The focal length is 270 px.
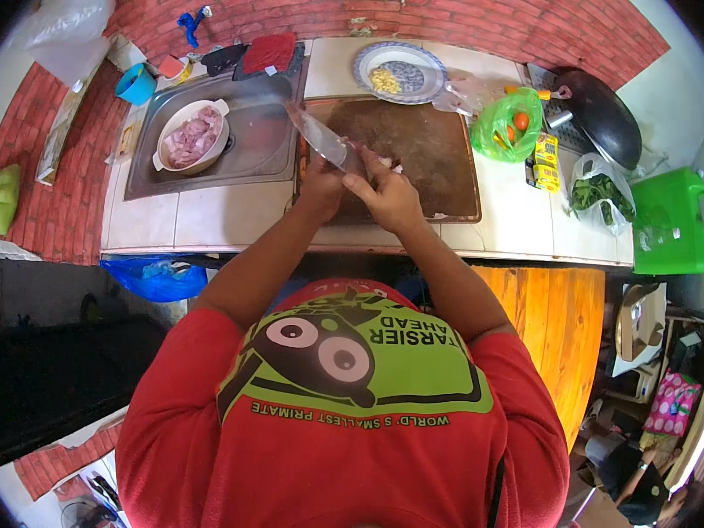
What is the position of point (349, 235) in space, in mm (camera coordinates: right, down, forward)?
(-5, -57, 542)

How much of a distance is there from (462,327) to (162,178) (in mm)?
865

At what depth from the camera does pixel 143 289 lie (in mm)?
783

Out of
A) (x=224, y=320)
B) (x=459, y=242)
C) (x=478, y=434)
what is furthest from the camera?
(x=459, y=242)

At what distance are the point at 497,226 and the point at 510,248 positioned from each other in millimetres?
56

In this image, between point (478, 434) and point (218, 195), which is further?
point (218, 195)

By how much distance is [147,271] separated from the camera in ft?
2.56

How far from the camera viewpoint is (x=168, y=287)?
0.82 meters

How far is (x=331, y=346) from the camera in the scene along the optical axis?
224 millimetres

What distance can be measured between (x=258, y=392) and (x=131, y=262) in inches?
34.55

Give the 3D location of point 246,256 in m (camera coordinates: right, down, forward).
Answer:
(-0.134, -0.010, 0.327)

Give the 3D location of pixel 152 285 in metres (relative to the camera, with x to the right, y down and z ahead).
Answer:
(-0.734, 0.073, 0.797)

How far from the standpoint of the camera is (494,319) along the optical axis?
1.081 ft

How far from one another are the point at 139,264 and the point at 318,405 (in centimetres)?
89.5

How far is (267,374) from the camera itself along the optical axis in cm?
18.0

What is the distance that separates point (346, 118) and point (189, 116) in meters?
0.58

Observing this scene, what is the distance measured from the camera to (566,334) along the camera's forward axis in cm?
63.7

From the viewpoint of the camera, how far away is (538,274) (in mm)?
653

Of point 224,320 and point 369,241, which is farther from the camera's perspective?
point 369,241

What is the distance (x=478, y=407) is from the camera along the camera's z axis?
0.17 meters

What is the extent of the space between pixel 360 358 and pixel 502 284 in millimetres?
590

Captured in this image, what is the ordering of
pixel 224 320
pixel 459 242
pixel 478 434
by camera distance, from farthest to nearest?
pixel 459 242, pixel 224 320, pixel 478 434
